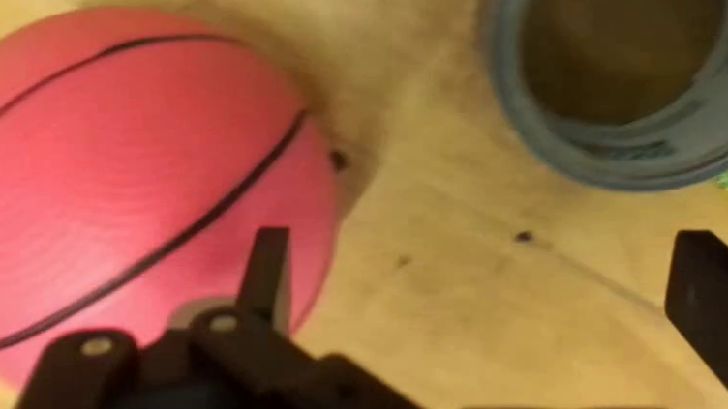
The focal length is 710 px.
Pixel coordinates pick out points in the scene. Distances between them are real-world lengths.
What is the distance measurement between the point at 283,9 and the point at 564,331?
0.168 meters

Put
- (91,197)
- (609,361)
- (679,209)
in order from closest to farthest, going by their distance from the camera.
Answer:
(91,197) → (679,209) → (609,361)

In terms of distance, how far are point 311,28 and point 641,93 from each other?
0.118m

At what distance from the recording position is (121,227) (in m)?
0.170

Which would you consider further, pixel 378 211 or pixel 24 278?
pixel 378 211

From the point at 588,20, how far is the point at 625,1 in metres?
0.013

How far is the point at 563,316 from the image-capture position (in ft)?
0.943

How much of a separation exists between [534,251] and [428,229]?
0.137ft

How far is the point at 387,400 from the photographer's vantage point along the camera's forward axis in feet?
0.300

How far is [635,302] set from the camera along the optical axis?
0.283 metres

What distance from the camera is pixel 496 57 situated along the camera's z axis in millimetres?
198

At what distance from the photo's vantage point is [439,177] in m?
0.266

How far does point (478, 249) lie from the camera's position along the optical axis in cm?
27.8

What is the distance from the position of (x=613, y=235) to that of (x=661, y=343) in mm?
53

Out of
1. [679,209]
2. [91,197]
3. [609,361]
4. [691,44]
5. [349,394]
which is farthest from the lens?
[609,361]

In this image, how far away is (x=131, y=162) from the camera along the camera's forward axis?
0.562 ft

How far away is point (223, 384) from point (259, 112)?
0.098 metres

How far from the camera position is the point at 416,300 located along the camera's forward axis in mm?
289

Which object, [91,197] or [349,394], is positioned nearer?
[349,394]

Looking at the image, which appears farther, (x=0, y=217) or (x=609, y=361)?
(x=609, y=361)

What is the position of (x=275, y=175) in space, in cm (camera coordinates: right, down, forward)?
(-2.4, -0.8, 18.9)

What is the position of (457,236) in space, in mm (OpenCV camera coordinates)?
(36, 12, 276)

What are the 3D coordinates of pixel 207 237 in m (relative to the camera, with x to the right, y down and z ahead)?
(-0.039, 0.008, 0.176)
